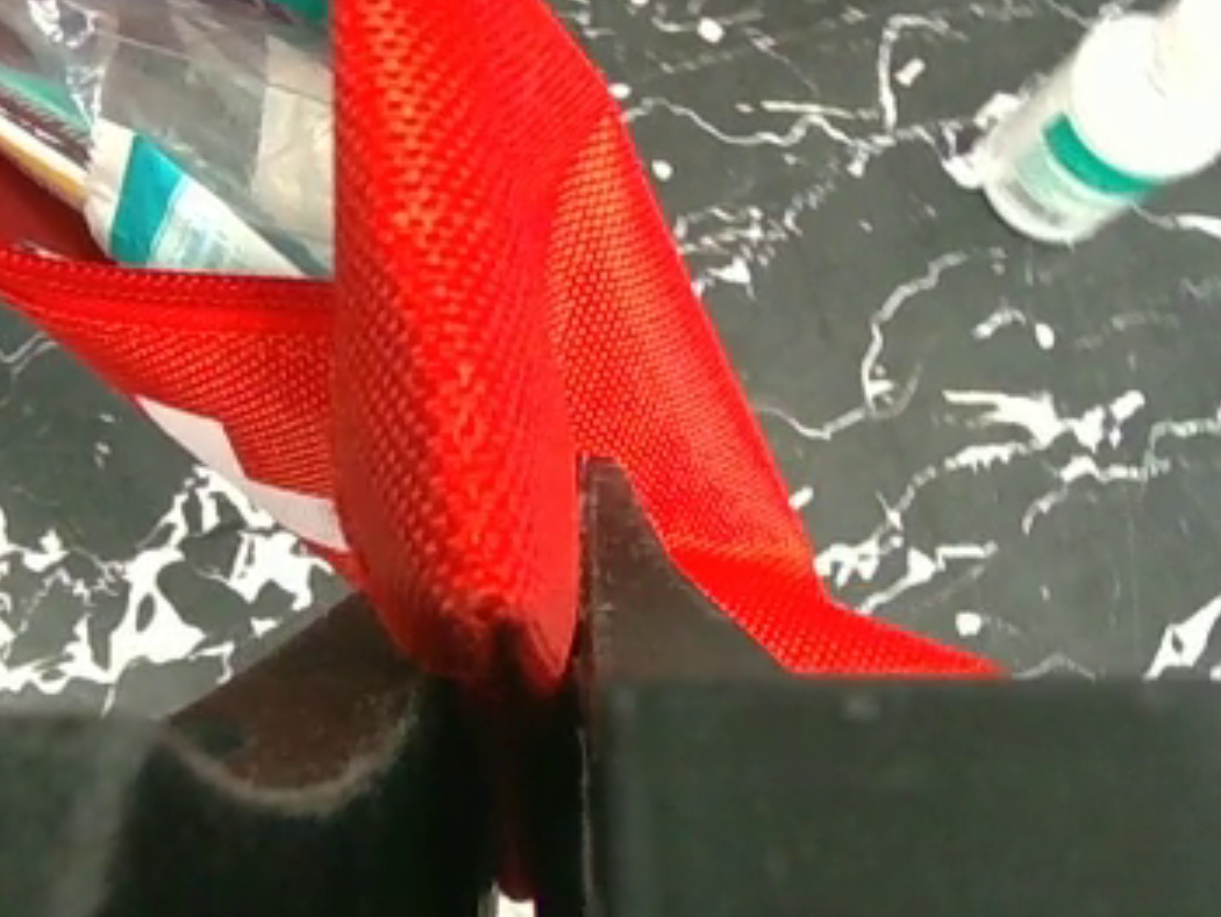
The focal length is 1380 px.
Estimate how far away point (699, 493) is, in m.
0.160
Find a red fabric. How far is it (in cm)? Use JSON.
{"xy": [511, 329], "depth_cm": 9.1}
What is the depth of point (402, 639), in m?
0.088
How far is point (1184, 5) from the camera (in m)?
0.336
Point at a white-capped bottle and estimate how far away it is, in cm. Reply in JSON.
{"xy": [1152, 85], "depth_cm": 34.8}
